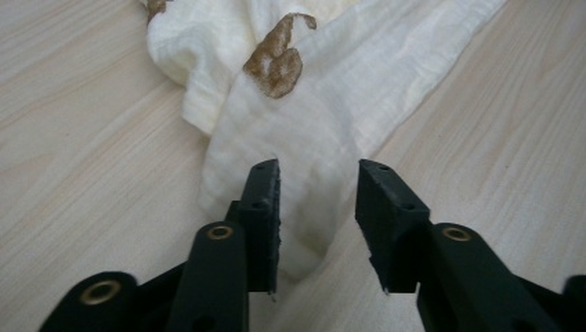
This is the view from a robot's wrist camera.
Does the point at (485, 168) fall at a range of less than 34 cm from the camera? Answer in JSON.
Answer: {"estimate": true}
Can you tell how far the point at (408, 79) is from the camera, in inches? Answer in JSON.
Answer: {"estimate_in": 6.7}
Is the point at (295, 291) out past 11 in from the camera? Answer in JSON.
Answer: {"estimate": false}
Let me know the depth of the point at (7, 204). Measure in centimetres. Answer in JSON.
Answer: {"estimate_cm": 13.1}
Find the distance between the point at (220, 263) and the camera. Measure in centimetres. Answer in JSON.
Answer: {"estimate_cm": 6.0}
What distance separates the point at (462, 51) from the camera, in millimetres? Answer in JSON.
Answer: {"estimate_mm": 182}
